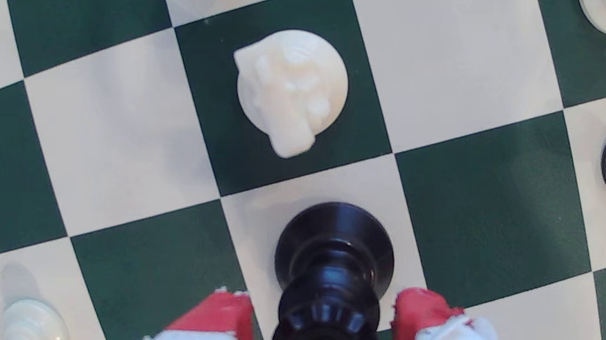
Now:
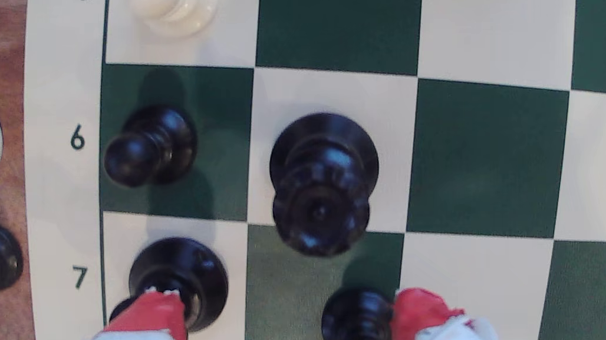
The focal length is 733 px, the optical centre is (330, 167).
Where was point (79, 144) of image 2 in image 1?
out of view
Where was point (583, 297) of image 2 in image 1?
out of view
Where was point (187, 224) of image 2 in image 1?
out of view
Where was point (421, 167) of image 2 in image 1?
out of view
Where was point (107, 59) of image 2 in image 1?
out of view
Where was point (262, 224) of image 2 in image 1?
out of view
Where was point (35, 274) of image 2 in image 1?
out of view
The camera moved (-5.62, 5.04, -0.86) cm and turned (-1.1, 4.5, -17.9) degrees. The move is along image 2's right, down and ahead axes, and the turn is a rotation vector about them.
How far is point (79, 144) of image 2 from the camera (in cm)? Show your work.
In image 1: out of view, so can't triangulate
Depth ~ 16.7 cm
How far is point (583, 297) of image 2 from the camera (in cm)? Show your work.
In image 1: out of view, so can't triangulate
Depth ~ 17.3 cm
